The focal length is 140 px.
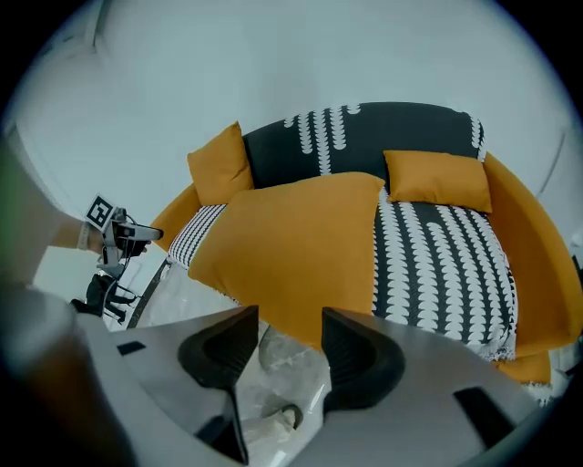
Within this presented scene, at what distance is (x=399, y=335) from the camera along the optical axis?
0.043m

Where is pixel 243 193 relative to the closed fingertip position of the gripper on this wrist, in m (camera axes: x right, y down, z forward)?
(-0.168, -0.211, 0.368)

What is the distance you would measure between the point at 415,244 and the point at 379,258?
0.098 metres

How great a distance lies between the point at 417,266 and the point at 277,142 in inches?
26.08

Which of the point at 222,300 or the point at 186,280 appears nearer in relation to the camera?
the point at 222,300

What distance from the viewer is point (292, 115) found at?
0.483 metres

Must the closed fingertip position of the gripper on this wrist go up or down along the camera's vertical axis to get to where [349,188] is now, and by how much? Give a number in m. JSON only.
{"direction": "up", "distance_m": 0.153}

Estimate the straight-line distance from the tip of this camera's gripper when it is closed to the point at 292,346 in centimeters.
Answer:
58.8

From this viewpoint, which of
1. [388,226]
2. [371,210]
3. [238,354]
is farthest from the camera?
[388,226]

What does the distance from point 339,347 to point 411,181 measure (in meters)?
0.451

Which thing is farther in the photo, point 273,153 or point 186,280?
point 186,280

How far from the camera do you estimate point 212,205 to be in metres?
0.815

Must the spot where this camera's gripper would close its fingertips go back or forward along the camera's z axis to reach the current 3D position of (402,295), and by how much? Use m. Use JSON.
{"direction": "forward", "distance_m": 0.102}

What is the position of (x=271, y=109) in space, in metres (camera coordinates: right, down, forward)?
(-0.089, -0.576, 0.490)

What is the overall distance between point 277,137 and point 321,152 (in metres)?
0.211

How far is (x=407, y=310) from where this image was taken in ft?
0.617

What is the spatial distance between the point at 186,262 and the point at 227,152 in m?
0.559

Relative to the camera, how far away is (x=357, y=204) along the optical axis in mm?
241

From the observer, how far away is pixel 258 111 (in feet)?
1.684

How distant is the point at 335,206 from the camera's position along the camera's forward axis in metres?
0.241

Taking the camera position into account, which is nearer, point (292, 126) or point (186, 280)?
point (292, 126)

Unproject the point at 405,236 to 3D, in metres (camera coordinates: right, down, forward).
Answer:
(0.274, -0.002, 0.276)

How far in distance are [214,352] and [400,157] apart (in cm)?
55.3

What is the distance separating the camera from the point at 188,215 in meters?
0.814

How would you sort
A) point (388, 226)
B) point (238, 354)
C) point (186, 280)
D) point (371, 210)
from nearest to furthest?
point (238, 354), point (371, 210), point (388, 226), point (186, 280)

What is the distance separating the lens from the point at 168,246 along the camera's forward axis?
73.7cm

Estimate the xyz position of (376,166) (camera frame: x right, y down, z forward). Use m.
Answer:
(0.311, -0.260, 0.426)
